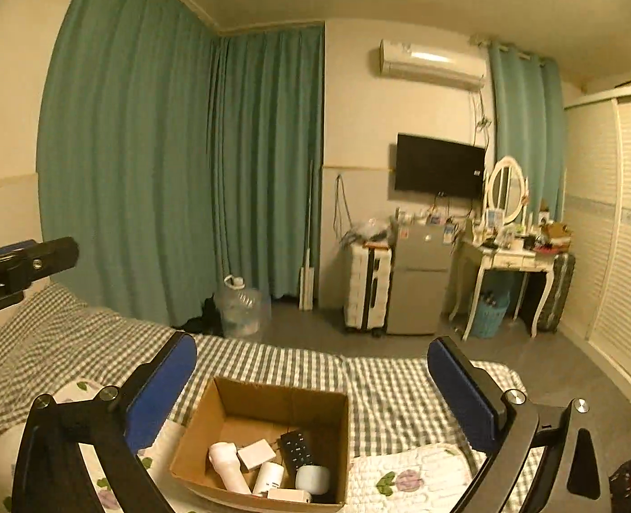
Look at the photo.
nearest to cam (the small fridge @ (420, 286)|the quilt @ (408, 475)): quilt
nearest to cam (pixel (275, 259)|the open cardboard box @ (242, 407)): open cardboard box @ (242, 407)
nearest to cam (the black remote @ (297, 450)|the white cylinder @ (269, 478)): white cylinder
nearest to cam (the white charger @ (256, 455)|the pale blue-lidded jar @ (313, 479)): pale blue-lidded jar
nearest to cam (the dressing table @ (512, 263)|the white bottle @ (229, 466)): white bottle
